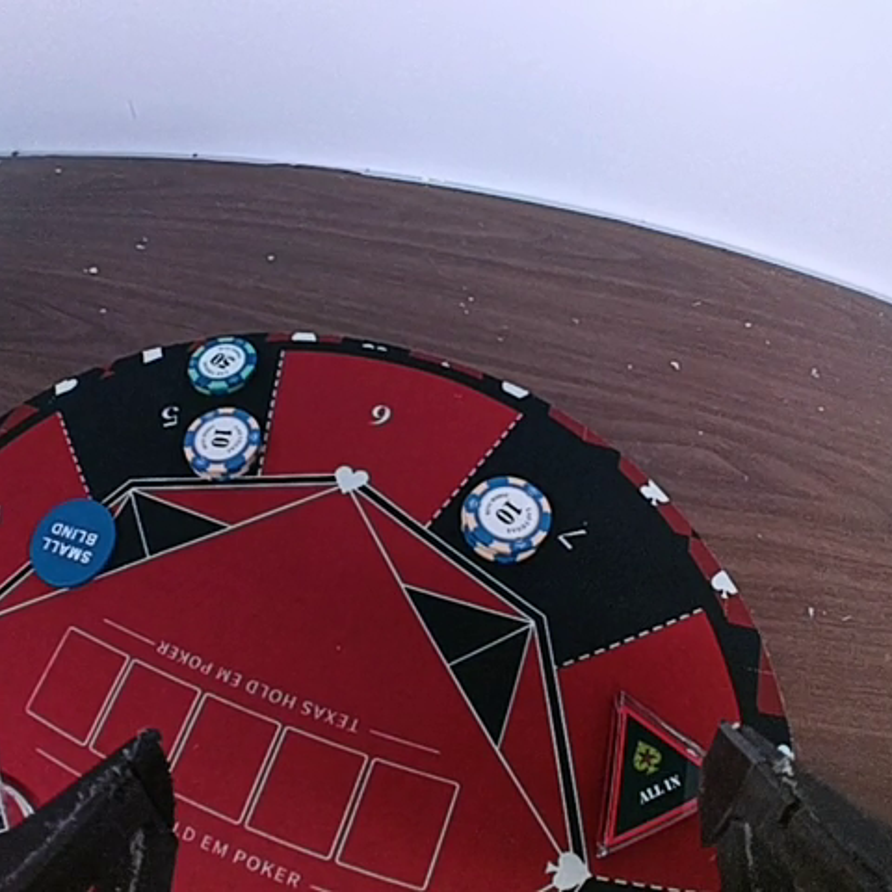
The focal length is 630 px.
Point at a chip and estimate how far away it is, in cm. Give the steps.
Pixel: (504, 511)
Opposite edges: (461, 519), (550, 519)
Size in pixels = 550 - 461 = 89 px
Real size ~ 4.1 cm
Distance = focal length * real size / size in pixels = 630 * 4.1 / 89 = 29.0 cm
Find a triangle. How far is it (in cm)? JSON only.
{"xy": [463, 630], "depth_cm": 26.1}
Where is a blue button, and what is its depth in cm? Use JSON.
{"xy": [75, 534], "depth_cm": 27.2}
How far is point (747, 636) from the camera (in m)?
0.261
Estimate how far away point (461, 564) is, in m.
0.281
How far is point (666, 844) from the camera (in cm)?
20.4
